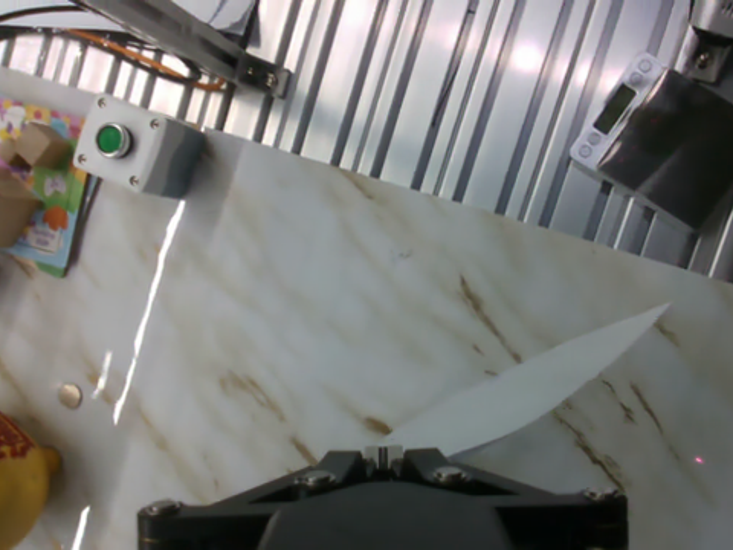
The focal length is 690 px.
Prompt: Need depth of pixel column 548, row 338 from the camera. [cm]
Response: Roughly 60.1 cm.

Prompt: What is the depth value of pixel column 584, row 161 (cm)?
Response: Roughly 58.2 cm.

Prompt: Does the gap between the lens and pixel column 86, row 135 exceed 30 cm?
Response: Yes.

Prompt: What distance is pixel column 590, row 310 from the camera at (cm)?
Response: Roughly 59.3 cm.

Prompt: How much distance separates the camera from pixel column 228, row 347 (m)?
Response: Roughly 0.669 m.

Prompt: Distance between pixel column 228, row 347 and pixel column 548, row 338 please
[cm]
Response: Roughly 30.1 cm.

